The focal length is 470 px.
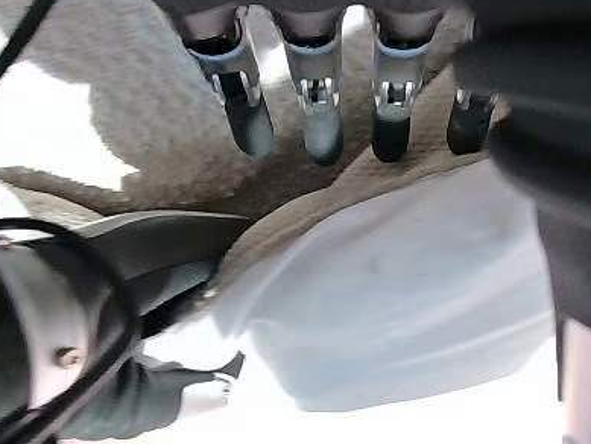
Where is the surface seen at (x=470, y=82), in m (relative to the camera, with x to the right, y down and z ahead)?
(0.025, -0.020, 0.069)

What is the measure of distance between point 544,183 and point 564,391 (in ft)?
0.126

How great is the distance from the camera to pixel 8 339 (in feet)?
0.405

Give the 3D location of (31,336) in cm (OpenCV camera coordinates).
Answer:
(-7.2, 3.2, 13.3)

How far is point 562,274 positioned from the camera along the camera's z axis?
6.8cm

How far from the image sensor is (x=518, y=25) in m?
0.058

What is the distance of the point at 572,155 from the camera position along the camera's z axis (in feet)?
0.193

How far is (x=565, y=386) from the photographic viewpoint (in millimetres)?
74

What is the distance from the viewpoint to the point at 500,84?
0.063m

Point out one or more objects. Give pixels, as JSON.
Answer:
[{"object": "white cloth", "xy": [412, 295]}]

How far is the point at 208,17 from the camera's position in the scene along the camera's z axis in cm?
11.9

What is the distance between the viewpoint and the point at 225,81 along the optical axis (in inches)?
5.90

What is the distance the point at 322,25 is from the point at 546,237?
9.4 centimetres
